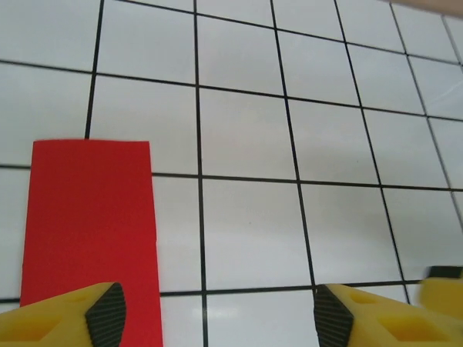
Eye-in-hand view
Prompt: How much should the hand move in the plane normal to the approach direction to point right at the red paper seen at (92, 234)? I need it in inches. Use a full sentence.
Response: Aligning the claw with the red paper seen at (92, 234) in the gripper's frame takes 3.9 inches to the left and 2.6 inches down.

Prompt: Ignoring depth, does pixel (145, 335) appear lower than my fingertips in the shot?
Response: Yes.

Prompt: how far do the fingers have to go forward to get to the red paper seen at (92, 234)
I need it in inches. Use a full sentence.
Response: Along where the gripper points, the separation between its tips and the red paper is 5.0 inches.

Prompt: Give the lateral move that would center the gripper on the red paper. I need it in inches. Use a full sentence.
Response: Relative to the jaws, the side-to-side position of the red paper is 3.9 inches to the left.

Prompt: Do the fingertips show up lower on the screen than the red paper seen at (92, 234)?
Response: Yes.

